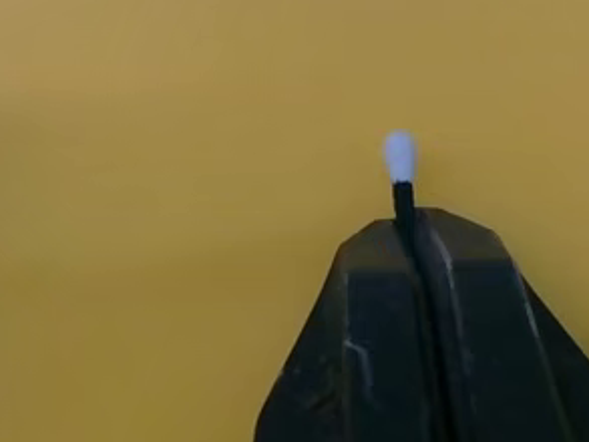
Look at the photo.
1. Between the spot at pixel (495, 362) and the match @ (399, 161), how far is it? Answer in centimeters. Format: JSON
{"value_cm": 4.9}
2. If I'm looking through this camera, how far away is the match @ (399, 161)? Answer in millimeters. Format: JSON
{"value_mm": 110}
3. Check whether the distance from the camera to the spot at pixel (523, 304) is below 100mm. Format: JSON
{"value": true}
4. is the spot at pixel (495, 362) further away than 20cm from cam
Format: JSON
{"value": false}
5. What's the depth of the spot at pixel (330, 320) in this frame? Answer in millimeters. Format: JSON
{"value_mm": 73}
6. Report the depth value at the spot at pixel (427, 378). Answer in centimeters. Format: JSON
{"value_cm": 6.7}
